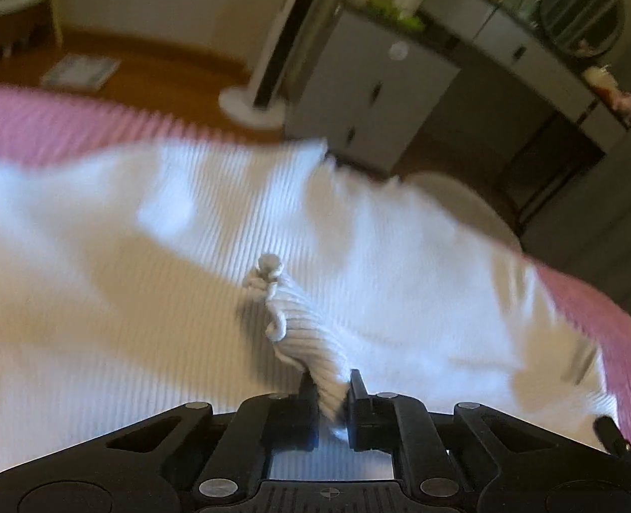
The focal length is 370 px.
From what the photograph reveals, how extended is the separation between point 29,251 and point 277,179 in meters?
0.173

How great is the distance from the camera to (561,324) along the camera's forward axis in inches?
12.39

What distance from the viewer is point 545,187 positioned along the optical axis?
1.448m

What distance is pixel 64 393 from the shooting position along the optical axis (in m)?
0.125

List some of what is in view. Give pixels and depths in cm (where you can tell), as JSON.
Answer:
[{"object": "grey cabinet", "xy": [378, 82], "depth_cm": 103.7}, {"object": "wooden floor", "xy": [152, 57], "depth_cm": 131.5}, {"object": "folded-in sleeve", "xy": [297, 328], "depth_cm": 13.3}, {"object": "round mirror", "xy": [584, 7]}, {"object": "pink ribbed bedspread", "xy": [26, 117]}, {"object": "white stand", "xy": [257, 102], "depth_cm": 126.3}]

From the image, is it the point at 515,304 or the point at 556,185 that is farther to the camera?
the point at 556,185

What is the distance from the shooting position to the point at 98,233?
18.2 cm

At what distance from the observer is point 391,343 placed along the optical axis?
8.84 inches

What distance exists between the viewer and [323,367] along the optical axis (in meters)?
0.124

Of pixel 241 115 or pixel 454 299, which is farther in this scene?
pixel 241 115

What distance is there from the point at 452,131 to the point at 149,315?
1698mm

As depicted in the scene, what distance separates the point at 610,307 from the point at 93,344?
606mm

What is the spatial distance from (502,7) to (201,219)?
1148 mm

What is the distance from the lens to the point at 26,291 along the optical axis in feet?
0.455

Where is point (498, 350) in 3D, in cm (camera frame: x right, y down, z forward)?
(14.3, 7.1, 26.2)

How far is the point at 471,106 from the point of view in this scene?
1484mm

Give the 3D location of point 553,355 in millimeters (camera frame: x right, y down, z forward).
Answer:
(216, 86, 282)

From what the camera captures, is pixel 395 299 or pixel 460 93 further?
pixel 460 93
